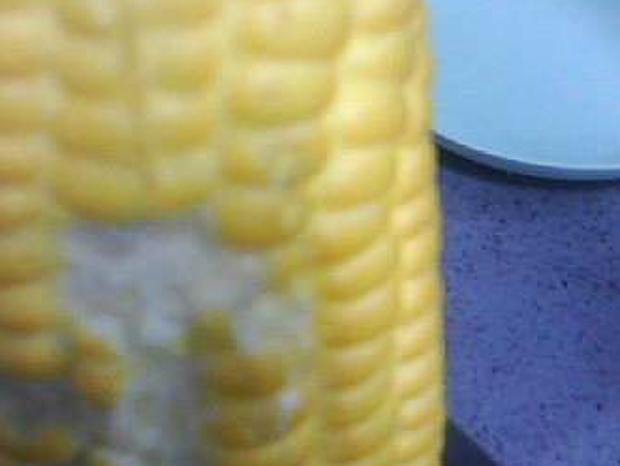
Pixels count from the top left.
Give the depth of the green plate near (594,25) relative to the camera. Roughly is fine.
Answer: ~472 millimeters
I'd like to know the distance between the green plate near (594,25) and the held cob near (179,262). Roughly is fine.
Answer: ~441 millimeters
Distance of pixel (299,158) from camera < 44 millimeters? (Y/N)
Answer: N
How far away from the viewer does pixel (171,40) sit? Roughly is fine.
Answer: ~64 millimeters
